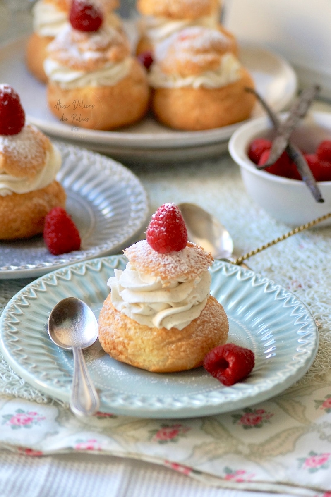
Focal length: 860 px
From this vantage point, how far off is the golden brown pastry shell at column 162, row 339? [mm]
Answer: 451mm
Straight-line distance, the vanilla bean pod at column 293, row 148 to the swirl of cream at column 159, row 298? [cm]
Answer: 21.2cm
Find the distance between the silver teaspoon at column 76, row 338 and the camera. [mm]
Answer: 466mm
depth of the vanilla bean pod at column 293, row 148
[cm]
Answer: 61.4cm
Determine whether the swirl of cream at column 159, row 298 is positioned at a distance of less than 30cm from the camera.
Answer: no
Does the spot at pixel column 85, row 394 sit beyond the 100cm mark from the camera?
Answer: no
